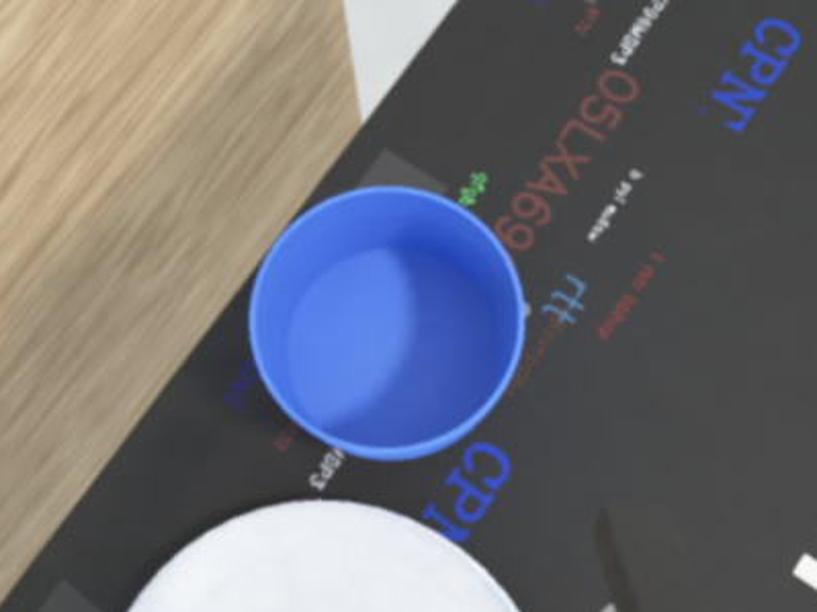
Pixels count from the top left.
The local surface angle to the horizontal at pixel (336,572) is 0°.
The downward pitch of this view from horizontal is 76°.
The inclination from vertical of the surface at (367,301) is 90°.
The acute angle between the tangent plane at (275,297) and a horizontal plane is 88°.
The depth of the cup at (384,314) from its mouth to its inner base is 4.5 centimetres.
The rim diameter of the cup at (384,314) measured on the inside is 7.0 centimetres.
